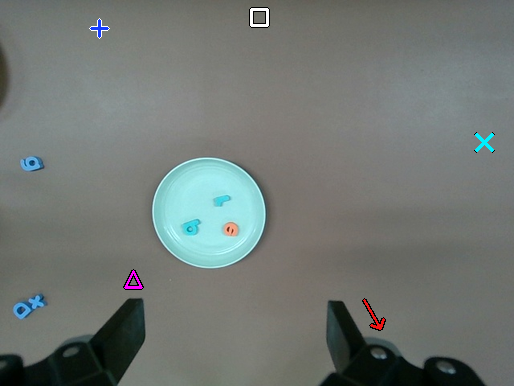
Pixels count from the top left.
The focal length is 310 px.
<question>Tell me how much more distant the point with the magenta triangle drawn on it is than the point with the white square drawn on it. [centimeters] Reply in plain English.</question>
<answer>The gap is 7.8 centimeters.</answer>
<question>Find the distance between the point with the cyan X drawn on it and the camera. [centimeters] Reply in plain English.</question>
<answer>Maybe 54.5 centimeters.</answer>
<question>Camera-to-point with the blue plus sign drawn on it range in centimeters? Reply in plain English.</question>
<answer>The depth is 52.3 centimeters.</answer>
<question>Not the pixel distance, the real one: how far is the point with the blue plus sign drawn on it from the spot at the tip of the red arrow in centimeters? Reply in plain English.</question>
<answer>Looks like 74.8 centimeters.</answer>
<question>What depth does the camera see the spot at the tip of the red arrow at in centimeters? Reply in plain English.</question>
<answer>60.3 centimeters, roughly.</answer>
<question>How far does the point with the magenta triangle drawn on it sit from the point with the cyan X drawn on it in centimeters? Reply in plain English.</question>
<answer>Around 69.3 centimeters, point to point.</answer>
